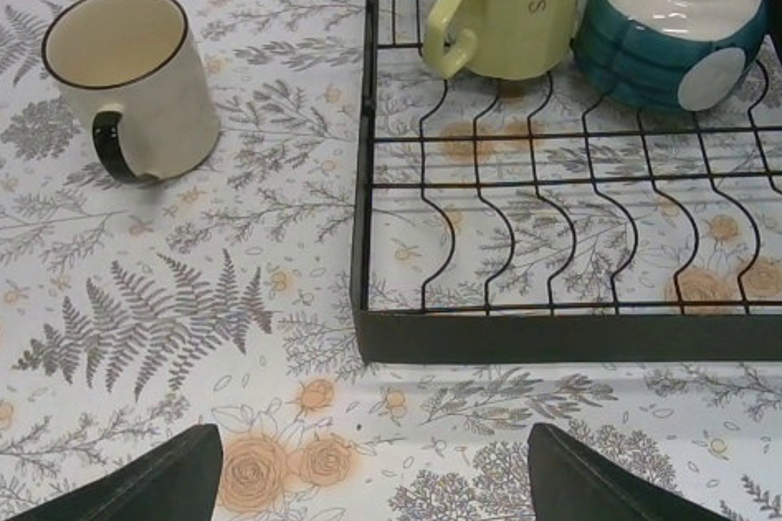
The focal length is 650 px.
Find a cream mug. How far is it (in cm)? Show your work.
Position in the image: (121, 58)
Edge pixels: (71, 106), (202, 62)
Span in pixels = sqrt((202 - 71)^2 + (106 - 62)^2) = 138 px
Physical span: about 8.2 cm
Depth = focal length * physical span / span in pixels = 650 * 8.2 / 138 = 38.6 cm
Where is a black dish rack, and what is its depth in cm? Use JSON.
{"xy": [577, 192], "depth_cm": 41.4}
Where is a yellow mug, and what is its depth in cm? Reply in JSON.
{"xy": [506, 2], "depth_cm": 38.8}
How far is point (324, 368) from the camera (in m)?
0.38
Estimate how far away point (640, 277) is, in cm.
38.6
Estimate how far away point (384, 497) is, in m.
0.34
